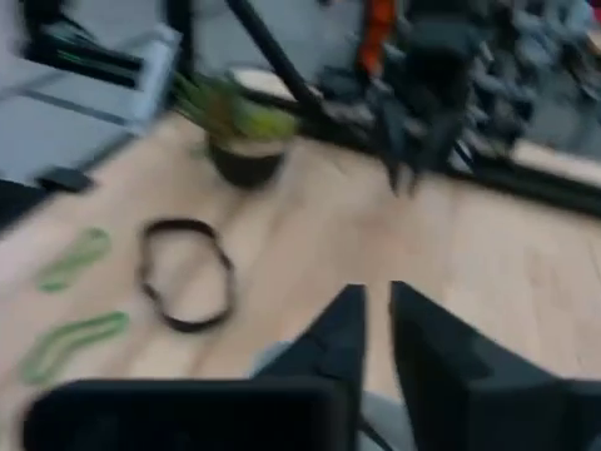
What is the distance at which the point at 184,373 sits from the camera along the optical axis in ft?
1.03

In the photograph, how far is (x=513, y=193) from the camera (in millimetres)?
543

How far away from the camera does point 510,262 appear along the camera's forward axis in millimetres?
442

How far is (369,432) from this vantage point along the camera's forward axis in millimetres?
278

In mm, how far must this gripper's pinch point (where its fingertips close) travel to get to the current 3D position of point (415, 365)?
33

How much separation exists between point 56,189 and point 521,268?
51.7 centimetres

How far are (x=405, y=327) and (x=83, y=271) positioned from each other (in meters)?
0.36

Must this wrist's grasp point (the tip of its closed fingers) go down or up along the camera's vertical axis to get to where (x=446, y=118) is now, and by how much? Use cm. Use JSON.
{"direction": "up", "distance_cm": 10.9}

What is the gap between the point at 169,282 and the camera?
1.235 ft

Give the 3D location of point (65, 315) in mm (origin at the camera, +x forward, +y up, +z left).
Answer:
(342, -72, 188)

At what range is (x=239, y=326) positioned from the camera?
35.0cm

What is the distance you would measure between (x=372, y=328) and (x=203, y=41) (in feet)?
1.47

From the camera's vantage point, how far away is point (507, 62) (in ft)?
6.09

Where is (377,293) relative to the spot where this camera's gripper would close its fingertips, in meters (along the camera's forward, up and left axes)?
(0.282, -0.048, -0.055)

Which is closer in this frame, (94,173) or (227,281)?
(227,281)

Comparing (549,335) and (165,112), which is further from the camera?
(165,112)

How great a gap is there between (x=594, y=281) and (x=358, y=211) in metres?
0.28

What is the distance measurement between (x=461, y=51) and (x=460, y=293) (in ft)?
0.75

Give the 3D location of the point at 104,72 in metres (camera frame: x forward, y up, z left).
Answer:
(0.657, 0.239, 0.303)

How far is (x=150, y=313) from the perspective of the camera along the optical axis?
350 millimetres

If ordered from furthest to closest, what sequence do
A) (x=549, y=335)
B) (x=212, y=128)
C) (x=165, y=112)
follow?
(x=165, y=112)
(x=212, y=128)
(x=549, y=335)

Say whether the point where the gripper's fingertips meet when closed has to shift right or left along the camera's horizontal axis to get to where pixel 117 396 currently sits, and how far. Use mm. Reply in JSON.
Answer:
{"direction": "left", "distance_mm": 36}

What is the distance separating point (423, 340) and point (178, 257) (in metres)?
0.36

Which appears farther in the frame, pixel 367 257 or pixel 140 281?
pixel 367 257

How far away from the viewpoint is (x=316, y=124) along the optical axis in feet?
1.93

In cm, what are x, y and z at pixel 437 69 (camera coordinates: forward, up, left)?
(33.0, 13.1, -11.5)

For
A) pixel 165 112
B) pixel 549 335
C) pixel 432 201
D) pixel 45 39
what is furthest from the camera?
pixel 45 39
